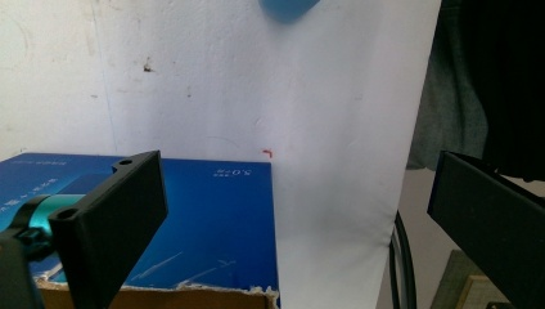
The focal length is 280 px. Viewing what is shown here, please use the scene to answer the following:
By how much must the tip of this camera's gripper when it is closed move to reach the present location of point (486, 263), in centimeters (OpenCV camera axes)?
(4.9, 2.2, -3.8)

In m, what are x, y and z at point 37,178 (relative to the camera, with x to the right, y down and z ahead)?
(-0.187, 0.019, 0.221)

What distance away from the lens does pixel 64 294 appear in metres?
0.111

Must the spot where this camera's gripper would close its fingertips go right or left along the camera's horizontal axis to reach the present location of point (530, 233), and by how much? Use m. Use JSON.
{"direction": "right", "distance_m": 0.049}

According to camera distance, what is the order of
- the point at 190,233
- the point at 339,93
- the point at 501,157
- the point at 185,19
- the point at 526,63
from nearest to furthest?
the point at 190,233, the point at 185,19, the point at 339,93, the point at 526,63, the point at 501,157

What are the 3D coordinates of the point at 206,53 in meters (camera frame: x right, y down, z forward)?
(-0.059, -0.090, 0.248)

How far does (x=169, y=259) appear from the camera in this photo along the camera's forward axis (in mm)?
147

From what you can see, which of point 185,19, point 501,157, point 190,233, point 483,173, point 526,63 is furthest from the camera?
point 501,157

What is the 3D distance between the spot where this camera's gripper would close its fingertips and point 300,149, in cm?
17.0

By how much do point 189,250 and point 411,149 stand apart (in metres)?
0.321

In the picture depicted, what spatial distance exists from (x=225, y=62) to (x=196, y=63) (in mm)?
27

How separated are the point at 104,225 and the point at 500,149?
16.86 inches

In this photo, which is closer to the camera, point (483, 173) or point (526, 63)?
point (483, 173)

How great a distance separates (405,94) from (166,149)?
0.785 ft

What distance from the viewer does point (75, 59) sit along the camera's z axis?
0.246m

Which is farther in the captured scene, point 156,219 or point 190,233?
point 190,233

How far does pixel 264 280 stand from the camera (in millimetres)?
138

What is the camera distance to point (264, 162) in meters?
0.283

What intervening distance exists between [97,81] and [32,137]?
0.088 m

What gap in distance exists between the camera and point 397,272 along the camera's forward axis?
1.018 ft

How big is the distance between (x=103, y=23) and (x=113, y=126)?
0.298 ft

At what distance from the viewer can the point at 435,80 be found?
14.02 inches

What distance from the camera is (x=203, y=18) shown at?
239 mm

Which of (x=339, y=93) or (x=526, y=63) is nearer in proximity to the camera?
(x=339, y=93)

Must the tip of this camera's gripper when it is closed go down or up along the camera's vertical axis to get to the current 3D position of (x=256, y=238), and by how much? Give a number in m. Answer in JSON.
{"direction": "down", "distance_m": 0.044}

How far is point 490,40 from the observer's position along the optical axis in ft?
1.028

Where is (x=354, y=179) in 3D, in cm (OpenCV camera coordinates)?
(8.6, 2.6, 29.5)
